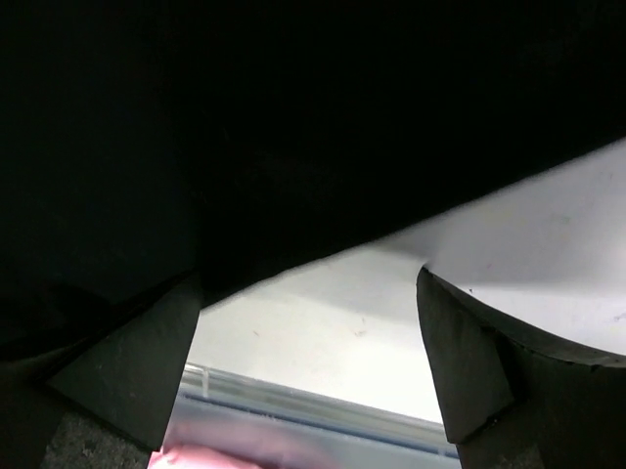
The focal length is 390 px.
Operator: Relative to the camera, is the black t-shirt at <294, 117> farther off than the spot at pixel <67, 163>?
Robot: No.
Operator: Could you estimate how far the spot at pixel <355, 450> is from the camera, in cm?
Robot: 38 centimeters.
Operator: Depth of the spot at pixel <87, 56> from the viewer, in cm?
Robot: 9 centimeters.
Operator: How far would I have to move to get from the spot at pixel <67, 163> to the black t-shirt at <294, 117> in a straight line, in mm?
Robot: 79 millimeters.
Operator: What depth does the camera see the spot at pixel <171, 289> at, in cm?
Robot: 12 centimeters.
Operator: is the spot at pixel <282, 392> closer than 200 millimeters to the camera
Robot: No.
